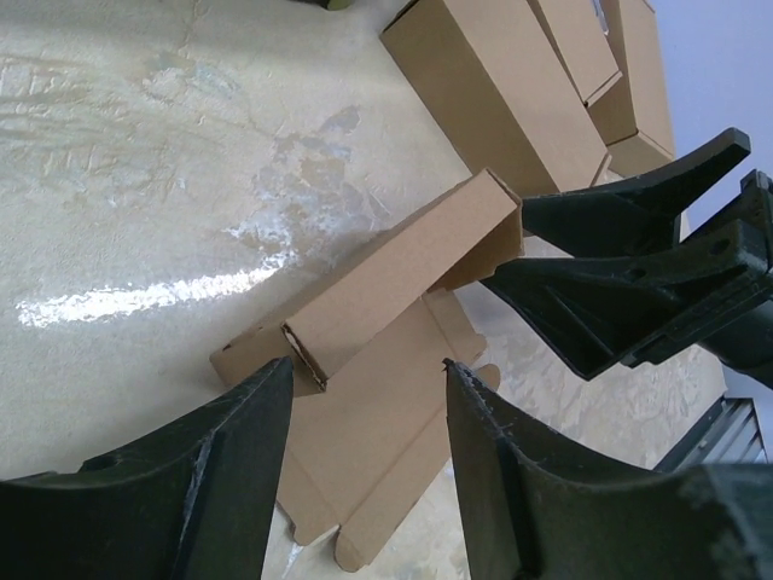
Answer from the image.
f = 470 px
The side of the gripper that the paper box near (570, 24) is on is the right.
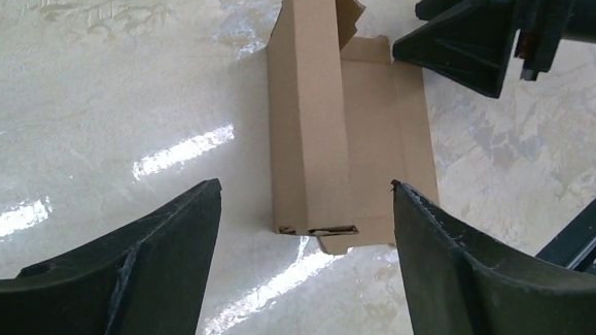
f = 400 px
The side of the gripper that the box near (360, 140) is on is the right.
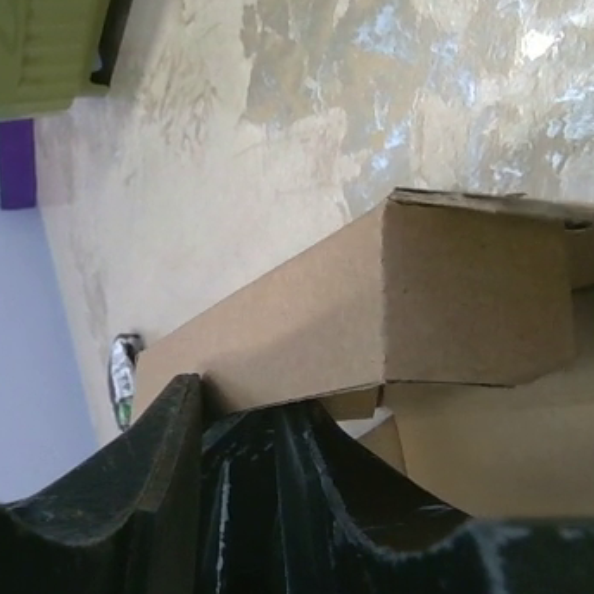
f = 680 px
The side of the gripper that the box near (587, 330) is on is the right.
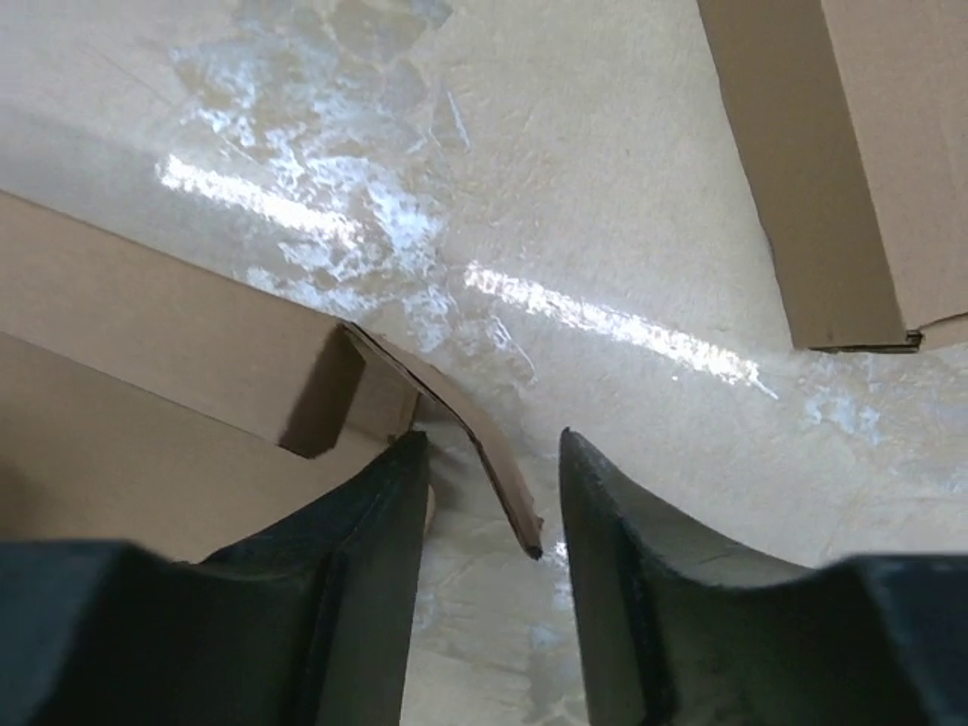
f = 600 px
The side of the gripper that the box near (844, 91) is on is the right.
